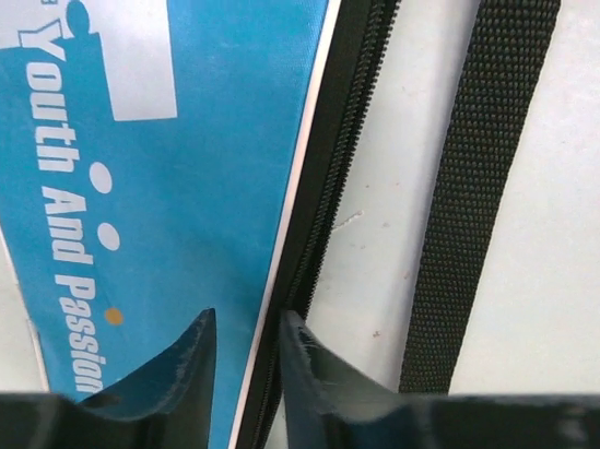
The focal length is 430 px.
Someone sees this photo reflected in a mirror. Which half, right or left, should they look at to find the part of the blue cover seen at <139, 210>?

right

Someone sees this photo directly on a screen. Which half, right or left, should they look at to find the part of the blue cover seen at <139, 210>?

left

